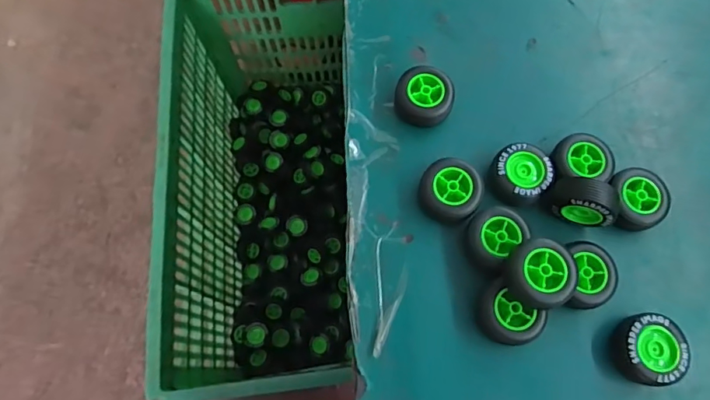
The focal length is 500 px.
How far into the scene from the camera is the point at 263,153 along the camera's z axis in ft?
3.494

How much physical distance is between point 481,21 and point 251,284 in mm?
755

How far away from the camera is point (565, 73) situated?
0.432 metres

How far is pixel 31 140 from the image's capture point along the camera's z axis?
3.805ft

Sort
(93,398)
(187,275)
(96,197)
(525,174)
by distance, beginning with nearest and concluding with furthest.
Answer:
(525,174), (187,275), (93,398), (96,197)

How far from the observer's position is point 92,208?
1.114 m

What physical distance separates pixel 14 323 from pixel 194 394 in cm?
60.8

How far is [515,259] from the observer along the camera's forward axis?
1.130 ft

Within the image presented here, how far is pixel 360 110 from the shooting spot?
1.384 feet

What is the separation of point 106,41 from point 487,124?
3.631 feet

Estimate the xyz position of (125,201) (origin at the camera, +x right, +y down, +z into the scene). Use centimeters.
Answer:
(-48.2, 0.1, 111.9)

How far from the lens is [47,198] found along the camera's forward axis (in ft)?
3.661

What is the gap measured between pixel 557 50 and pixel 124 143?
98.2 cm

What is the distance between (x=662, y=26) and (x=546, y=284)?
29.2cm

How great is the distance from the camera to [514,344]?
344 mm

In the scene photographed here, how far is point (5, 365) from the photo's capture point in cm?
100.7

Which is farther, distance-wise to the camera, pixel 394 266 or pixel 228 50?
pixel 228 50

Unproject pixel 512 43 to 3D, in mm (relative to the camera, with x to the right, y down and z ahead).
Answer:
(146, -145, 442)

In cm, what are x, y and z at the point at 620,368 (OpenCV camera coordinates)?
(19.2, 12.2, 34.3)

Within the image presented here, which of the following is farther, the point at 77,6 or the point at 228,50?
the point at 77,6

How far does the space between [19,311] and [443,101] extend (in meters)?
1.007

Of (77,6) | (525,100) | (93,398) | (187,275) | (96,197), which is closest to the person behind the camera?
(525,100)
